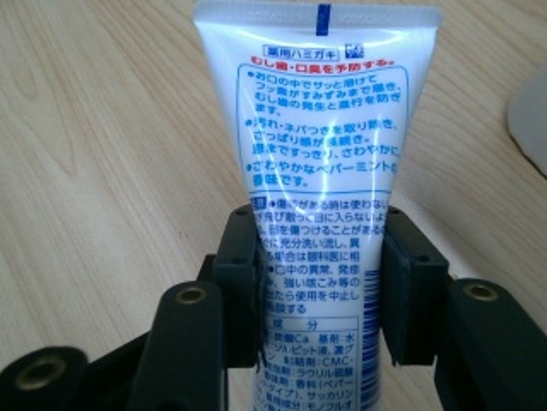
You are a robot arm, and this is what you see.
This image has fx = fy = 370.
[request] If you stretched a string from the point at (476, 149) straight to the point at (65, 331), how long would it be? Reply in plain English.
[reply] The vector from the point at (476, 149) to the point at (65, 331) has a length of 0.192 m.
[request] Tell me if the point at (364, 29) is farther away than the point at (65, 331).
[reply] No.
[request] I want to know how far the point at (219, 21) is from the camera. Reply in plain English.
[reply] The z-distance from the camera to the point at (219, 21) is 0.073 m.
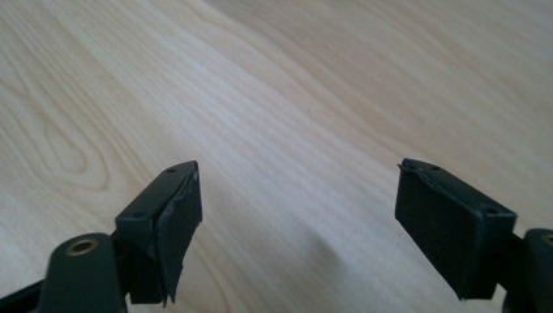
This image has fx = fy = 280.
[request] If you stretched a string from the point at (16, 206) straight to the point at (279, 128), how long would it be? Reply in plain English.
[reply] The vector from the point at (16, 206) to the point at (279, 128) has a length of 0.122 m.
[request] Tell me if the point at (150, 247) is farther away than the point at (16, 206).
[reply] No.
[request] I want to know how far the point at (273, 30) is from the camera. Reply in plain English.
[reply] The z-distance from the camera to the point at (273, 30) is 0.192 m.
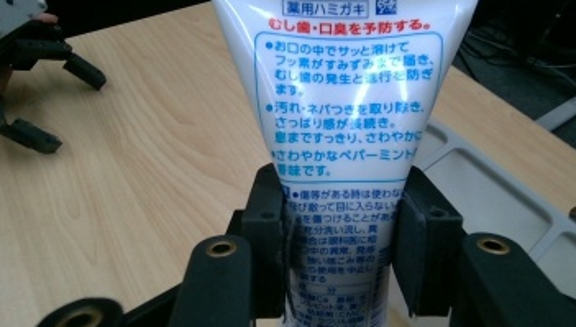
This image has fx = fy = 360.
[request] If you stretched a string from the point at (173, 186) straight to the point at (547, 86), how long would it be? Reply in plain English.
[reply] The vector from the point at (173, 186) to the point at (547, 86) has a length of 1.778 m.
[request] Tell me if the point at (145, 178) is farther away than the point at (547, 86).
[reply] No.
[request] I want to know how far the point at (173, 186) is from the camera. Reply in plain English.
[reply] The z-distance from the camera to the point at (173, 186) is 0.338 m.
